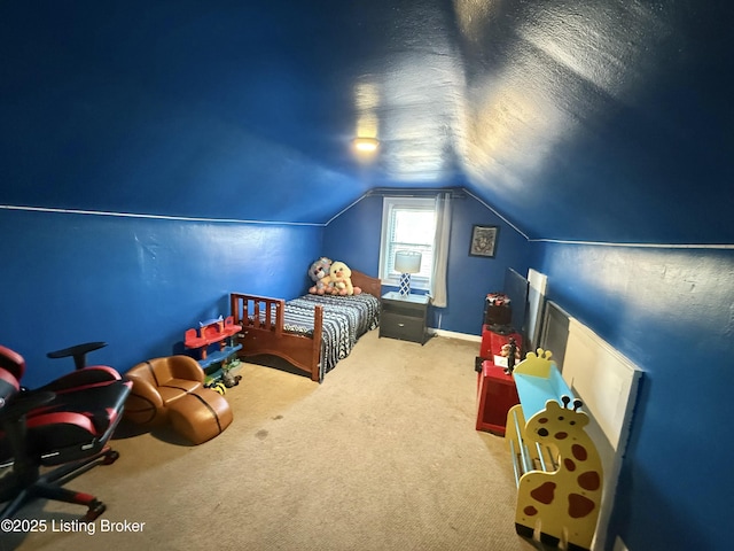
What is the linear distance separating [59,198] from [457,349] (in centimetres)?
388

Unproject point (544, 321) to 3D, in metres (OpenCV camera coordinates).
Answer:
(1.47, 0.39, 2.52)

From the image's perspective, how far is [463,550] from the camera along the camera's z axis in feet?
4.57

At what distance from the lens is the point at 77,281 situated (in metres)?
1.94

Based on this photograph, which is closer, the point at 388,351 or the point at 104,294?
the point at 104,294

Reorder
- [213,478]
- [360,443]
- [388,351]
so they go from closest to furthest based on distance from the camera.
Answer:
[213,478] → [360,443] → [388,351]

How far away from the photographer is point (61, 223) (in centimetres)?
183

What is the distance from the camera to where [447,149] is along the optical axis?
2.24m

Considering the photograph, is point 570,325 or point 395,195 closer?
point 570,325

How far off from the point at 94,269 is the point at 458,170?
305cm

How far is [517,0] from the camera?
24.3 inches

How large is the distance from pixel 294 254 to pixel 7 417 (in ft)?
10.3

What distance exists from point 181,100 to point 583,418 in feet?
7.44

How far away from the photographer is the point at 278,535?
1404 mm

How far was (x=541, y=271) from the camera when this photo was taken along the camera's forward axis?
2.86 metres

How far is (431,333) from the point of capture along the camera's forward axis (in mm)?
4402

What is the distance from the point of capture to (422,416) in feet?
7.89

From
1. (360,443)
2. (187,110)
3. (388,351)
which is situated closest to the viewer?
(187,110)

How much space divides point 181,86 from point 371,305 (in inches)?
133

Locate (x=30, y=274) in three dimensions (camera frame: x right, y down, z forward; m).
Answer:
(-1.93, 0.00, 1.73)

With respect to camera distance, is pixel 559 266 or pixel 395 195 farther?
pixel 395 195

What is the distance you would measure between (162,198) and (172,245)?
0.51m

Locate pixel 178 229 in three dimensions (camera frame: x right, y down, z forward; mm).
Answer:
(-1586, -390, 2541)
